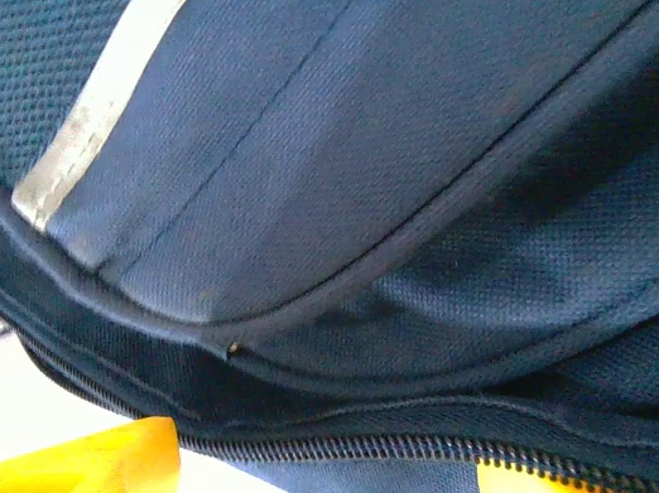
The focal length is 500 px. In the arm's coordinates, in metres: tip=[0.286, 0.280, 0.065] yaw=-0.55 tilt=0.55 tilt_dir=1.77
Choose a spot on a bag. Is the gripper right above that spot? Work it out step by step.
Bag: at (374, 216)
Spot straight below the gripper: (336, 441)
Error right in the image: about 0.010 m
Error up in the image: about 0.043 m
Image right, in the arm's axes = (cos(yaw), sin(yaw)) = (cos(-0.55), sin(-0.55)) = (0.853, -0.523)
Image up, in the arm's axes = (-sin(yaw), cos(yaw)) = (0.523, 0.853)
Move = error right * image right + error up * image up = 0.010 * (0.853, -0.523) + 0.043 * (0.523, 0.853) = (0.031, 0.031) m
Target = tip + move = (0.286, 0.280) + (0.031, 0.031) = (0.317, 0.311) m
Length of the move = sqrt(0.031^2 + 0.031^2) = 0.044 m
Lined up (within 0.02 m)? 0.044 >= 0.02, so no
